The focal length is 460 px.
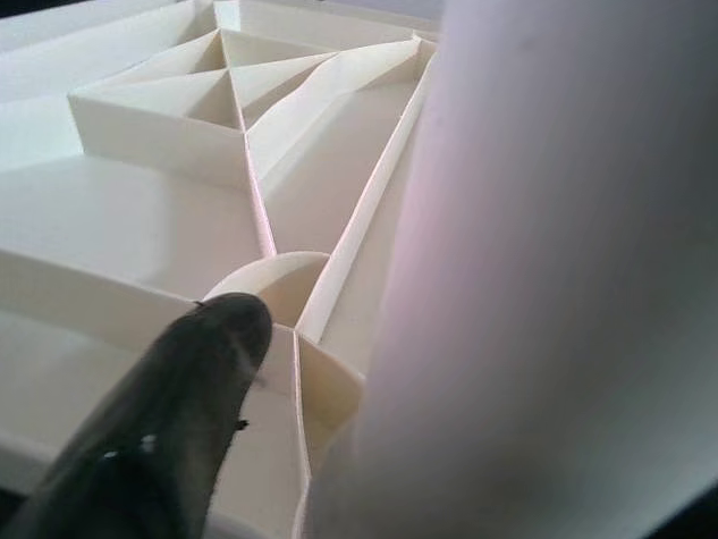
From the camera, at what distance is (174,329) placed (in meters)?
0.074

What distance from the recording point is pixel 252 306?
90 millimetres

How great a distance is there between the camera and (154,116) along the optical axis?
20.1cm

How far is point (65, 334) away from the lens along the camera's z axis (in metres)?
0.131

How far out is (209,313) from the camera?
0.081m

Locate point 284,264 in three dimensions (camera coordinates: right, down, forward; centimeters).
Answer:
(-2.0, -0.1, 12.3)

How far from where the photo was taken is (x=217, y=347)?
0.073 m

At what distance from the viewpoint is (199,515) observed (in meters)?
0.062

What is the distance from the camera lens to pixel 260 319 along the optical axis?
90mm

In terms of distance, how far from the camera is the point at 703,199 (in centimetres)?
7.7
